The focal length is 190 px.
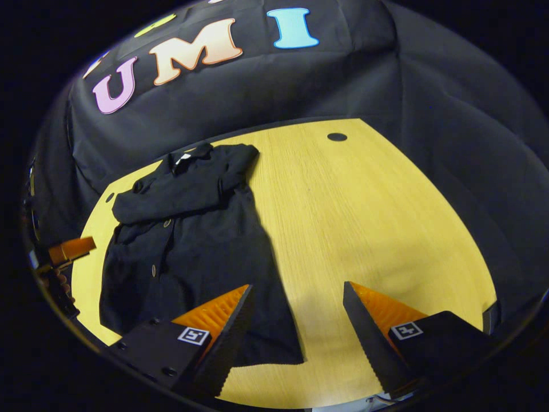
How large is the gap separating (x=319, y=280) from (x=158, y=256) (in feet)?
0.86

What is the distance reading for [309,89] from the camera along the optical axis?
0.60 metres

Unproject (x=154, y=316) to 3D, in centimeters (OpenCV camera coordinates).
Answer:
(-18.3, 17.2, 18.5)

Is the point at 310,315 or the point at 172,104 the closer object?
the point at 310,315

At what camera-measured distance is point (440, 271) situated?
0.528 ft

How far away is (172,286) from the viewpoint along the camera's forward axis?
0.21m

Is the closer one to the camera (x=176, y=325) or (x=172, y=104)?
(x=176, y=325)

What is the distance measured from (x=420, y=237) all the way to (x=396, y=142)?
0.81m

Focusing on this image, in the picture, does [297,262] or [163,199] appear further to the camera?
[163,199]

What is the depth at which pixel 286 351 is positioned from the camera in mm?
145

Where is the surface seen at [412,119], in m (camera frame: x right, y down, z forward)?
(0.586, -0.458, 0.587)

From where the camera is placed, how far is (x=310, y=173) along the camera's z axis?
36.1 centimetres

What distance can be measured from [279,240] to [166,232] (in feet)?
0.70

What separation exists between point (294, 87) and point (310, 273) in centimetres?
71.3

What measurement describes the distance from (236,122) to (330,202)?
1.928 feet

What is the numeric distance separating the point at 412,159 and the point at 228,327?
0.97m

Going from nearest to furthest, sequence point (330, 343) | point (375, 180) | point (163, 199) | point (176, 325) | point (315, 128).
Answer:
point (176, 325), point (330, 343), point (375, 180), point (163, 199), point (315, 128)

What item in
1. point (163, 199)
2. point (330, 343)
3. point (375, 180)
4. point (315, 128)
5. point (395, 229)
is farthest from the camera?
point (315, 128)

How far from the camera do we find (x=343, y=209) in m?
0.28

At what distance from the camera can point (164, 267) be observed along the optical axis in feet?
0.82

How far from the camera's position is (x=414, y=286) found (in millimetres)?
162

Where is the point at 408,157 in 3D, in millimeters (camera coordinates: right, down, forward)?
(638, -289, 725)

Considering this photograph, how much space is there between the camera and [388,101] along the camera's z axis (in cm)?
60.9
